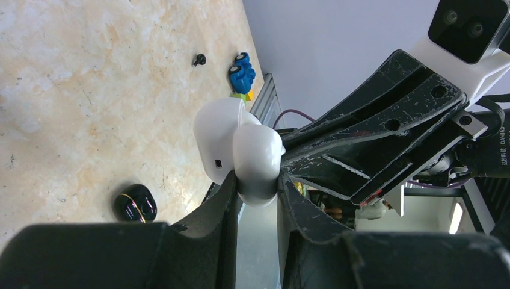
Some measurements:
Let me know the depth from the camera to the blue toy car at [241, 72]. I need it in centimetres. It's about 54 centimetres away.
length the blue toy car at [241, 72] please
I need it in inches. I'd guess 3 inches.
